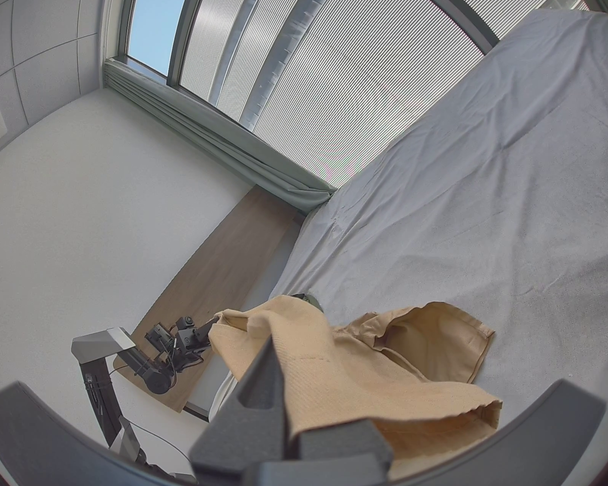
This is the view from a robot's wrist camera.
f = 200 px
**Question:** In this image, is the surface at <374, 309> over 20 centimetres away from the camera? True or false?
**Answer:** True

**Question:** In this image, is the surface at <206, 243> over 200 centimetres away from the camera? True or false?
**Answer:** False

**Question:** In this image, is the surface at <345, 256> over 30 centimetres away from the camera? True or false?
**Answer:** True

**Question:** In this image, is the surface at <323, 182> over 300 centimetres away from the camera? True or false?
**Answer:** False

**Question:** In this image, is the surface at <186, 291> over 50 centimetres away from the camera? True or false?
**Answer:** True

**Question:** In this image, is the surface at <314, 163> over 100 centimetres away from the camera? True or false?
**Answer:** True

